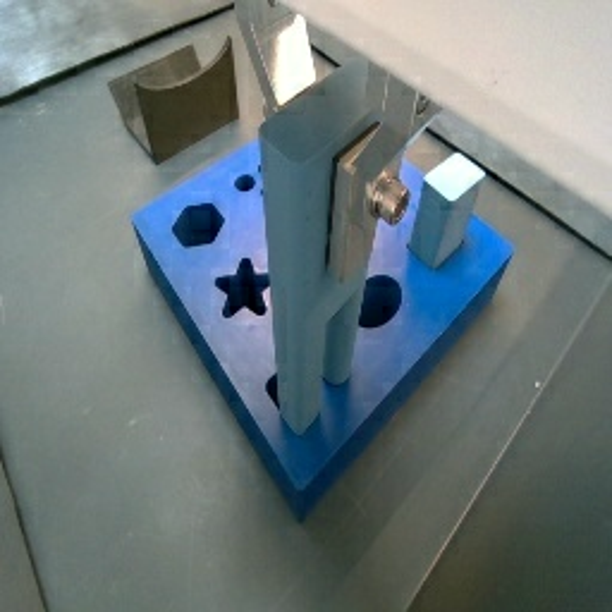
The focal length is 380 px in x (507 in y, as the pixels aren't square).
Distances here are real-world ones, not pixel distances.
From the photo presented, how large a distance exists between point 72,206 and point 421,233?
14.21 inches

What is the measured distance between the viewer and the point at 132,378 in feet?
0.989

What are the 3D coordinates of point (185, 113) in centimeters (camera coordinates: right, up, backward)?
(-13.2, 17.0, -43.2)

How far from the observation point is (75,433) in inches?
10.99

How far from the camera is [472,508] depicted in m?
0.251

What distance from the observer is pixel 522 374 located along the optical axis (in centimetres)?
30.2

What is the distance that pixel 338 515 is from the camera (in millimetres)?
251

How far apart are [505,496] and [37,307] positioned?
39.0cm

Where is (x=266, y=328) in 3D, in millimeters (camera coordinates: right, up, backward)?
(-23, -11, -263)

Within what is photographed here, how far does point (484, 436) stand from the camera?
0.277 meters

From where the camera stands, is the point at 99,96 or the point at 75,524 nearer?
the point at 75,524

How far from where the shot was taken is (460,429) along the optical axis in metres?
0.280

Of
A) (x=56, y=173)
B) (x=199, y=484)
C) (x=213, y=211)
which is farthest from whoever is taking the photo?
(x=56, y=173)

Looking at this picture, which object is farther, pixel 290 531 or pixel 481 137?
pixel 481 137

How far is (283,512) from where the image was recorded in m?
0.253

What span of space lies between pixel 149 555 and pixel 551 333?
34.1 centimetres

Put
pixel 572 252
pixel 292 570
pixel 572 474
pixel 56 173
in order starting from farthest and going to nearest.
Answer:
pixel 56 173
pixel 572 252
pixel 292 570
pixel 572 474

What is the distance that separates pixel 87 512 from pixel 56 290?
0.562 feet

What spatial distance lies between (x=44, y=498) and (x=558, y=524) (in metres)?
0.312

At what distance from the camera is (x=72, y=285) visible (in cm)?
34.9

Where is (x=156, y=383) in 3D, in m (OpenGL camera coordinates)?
(-0.114, -0.045, -0.299)

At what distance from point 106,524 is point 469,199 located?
0.303 m
